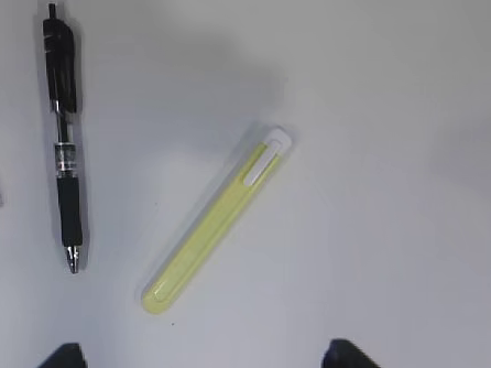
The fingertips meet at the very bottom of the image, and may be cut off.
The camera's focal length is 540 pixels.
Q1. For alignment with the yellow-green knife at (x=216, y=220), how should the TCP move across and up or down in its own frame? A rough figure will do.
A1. The gripper should go 1 cm right and 4 cm down.

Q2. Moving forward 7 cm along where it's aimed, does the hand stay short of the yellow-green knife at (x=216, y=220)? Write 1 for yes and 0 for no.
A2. 1

